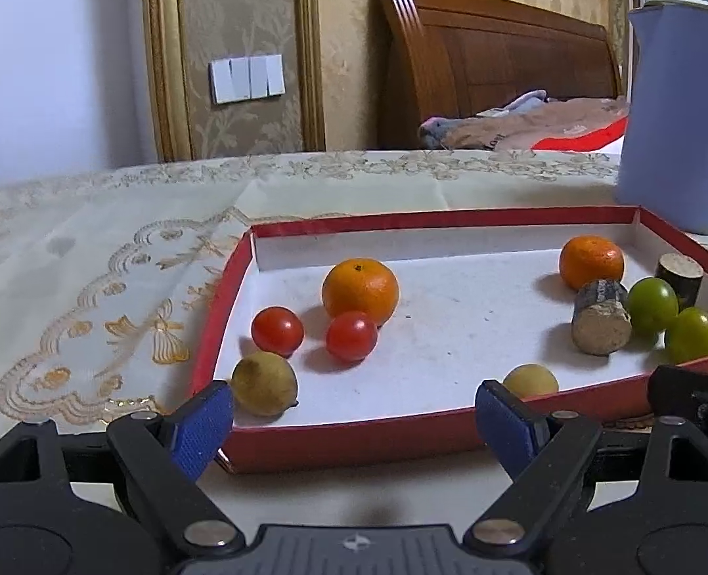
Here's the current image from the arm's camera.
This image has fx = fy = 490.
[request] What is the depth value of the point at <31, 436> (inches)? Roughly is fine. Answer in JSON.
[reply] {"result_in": 3}
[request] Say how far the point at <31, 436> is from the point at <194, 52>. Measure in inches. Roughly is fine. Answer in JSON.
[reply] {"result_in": 37}
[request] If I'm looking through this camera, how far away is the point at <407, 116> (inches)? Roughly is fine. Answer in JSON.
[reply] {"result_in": 48}
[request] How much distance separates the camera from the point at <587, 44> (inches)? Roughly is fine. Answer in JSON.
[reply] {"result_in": 76}
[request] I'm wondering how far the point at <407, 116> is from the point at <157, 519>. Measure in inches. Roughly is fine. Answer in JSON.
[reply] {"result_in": 50}
